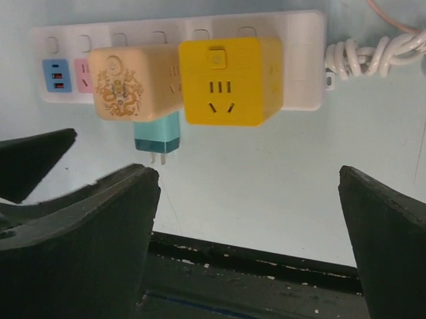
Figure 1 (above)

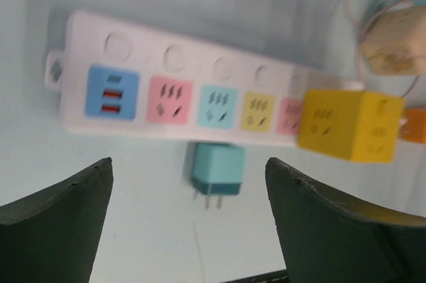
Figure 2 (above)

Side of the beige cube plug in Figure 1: left.
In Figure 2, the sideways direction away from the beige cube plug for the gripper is left.
